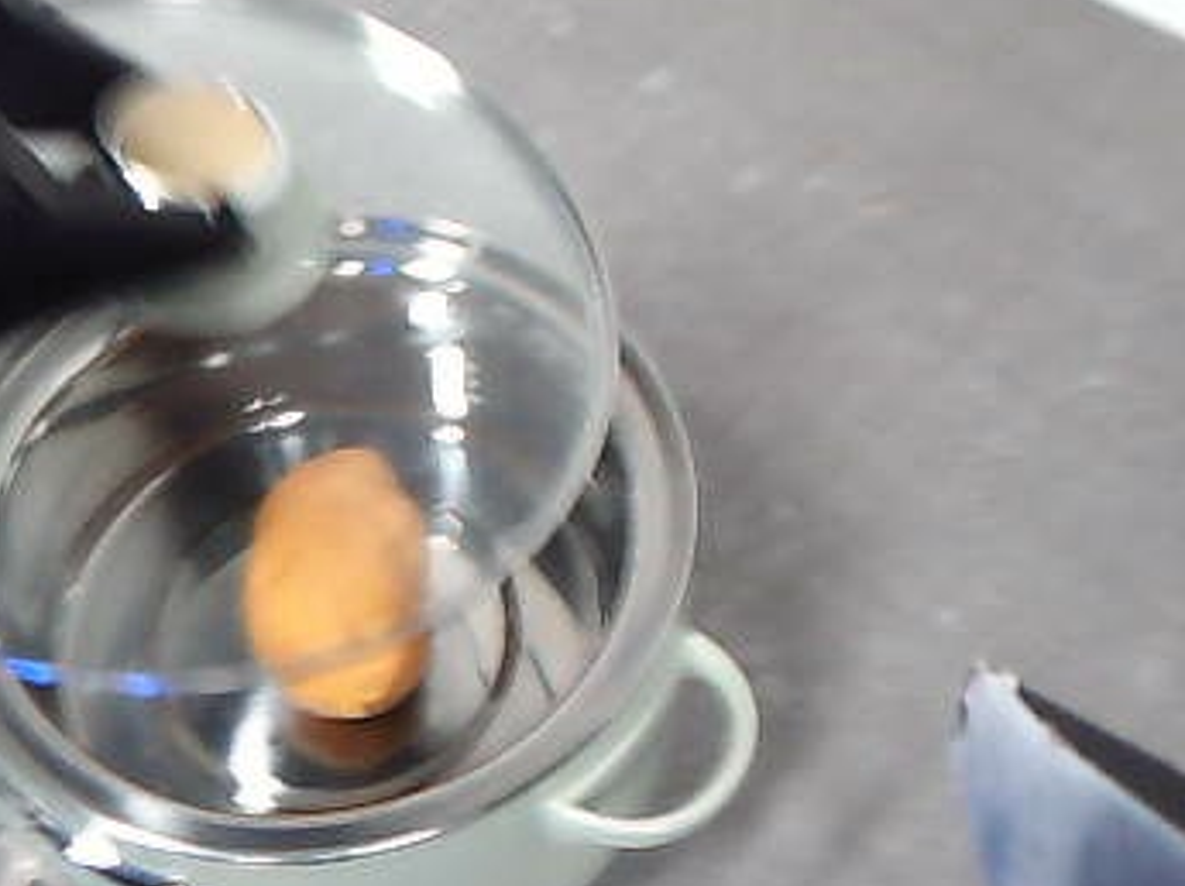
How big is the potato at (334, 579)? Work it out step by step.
True span ≈ 9.1 cm
Edges: (331, 451), (338, 719)
Apparent span = √((338 - 331)² + (719 - 451)²) = 268 px
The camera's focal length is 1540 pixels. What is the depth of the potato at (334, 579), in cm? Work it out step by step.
Depth = focal length · true span / apparent span = 1540 · 9.1 / 268 = 52.3 cm
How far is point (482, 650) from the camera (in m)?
0.56
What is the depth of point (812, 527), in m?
0.63
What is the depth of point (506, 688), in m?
0.55
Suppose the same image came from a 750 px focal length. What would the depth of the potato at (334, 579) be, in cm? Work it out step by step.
Depth = focal length · true span / apparent span = 750 · 9.1 / 268 = 25.5 cm
